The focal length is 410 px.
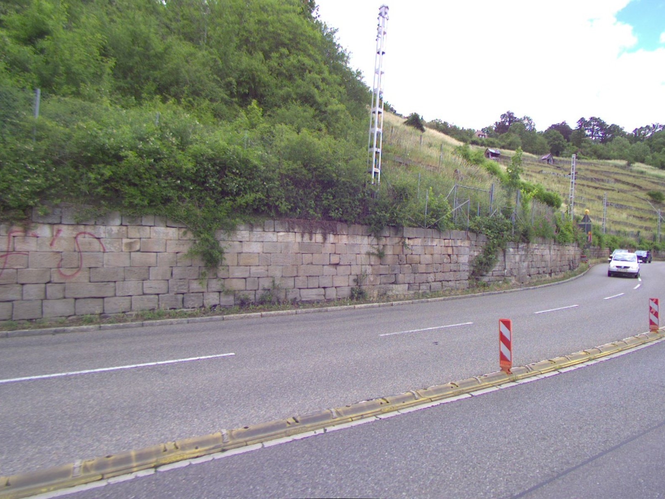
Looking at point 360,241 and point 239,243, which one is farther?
point 360,241

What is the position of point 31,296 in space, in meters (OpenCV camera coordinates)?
(-5.88, 0.88, 8.10)

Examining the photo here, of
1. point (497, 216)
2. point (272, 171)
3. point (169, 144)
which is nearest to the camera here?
point (169, 144)

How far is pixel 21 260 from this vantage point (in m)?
8.04

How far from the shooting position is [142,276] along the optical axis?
910 cm

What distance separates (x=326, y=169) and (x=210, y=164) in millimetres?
3285

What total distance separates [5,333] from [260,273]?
519 cm

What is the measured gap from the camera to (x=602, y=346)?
6.52m

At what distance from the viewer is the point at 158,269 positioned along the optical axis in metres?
9.32

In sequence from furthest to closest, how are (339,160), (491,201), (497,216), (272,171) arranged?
(491,201) > (497,216) > (339,160) > (272,171)

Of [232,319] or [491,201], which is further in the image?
[491,201]

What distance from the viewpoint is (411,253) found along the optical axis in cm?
1372

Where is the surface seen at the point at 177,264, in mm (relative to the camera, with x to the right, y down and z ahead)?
(-3572, 326, 9505)

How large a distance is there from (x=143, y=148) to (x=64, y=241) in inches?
96.6

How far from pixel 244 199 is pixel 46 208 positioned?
4144 millimetres

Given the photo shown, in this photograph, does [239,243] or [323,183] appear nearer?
[239,243]

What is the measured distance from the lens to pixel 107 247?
8771mm

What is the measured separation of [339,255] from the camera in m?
11.9

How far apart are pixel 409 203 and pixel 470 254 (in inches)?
200

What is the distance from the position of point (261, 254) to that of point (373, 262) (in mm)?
3746

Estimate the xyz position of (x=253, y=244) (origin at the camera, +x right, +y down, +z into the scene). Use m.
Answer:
(-2.02, -0.12, 10.46)

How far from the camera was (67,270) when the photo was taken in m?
8.41

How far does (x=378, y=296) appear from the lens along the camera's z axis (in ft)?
40.6
